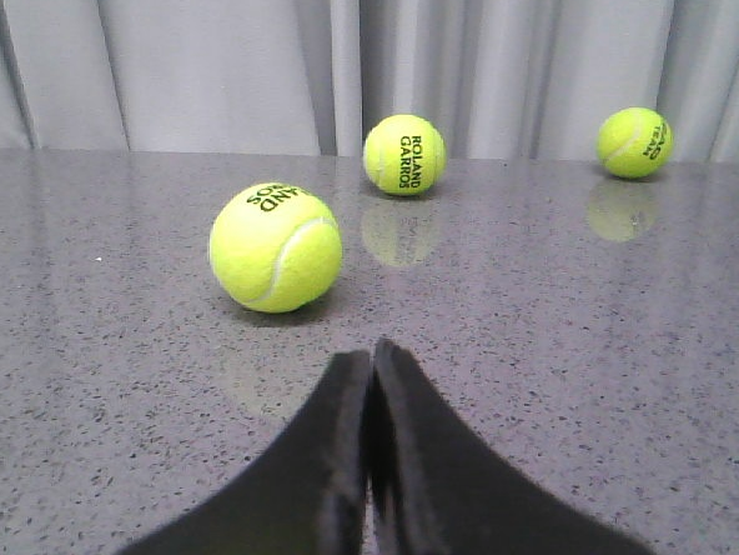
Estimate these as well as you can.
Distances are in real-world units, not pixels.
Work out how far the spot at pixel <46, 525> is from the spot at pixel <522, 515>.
18.6 cm

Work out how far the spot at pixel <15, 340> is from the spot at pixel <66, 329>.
2.2 cm

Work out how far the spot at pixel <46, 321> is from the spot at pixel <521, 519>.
30.6 cm

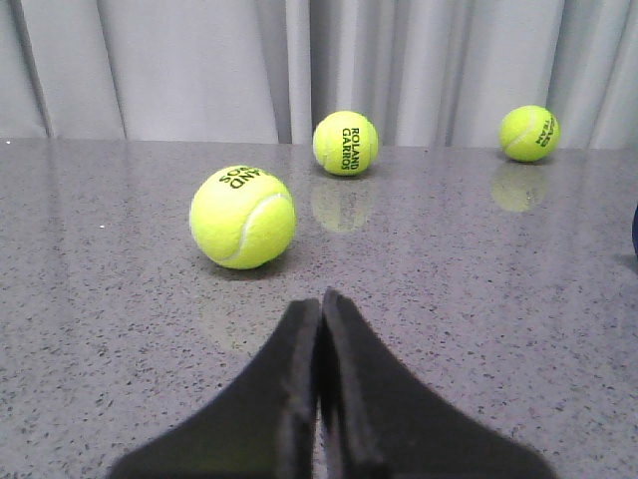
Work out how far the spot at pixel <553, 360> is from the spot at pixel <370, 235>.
16.6 cm

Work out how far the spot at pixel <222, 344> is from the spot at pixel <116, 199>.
24.5 cm

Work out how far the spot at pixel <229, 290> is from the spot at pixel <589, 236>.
28.6 cm

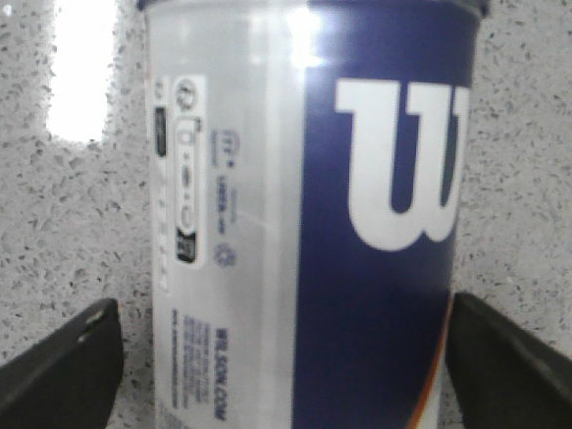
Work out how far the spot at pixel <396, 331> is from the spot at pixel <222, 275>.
3.4 cm

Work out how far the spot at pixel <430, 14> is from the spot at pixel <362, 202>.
3.2 cm

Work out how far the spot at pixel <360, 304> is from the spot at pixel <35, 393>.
5.5 cm

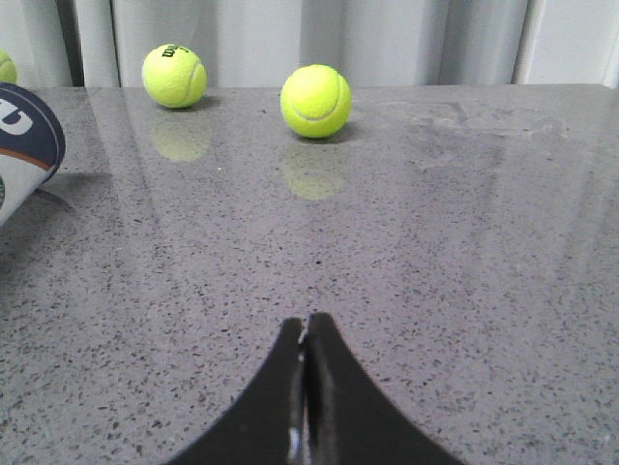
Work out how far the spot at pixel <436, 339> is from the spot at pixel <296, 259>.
9.2 cm

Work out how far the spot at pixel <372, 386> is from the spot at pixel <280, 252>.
20.3 cm

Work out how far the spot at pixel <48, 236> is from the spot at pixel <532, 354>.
27.6 cm

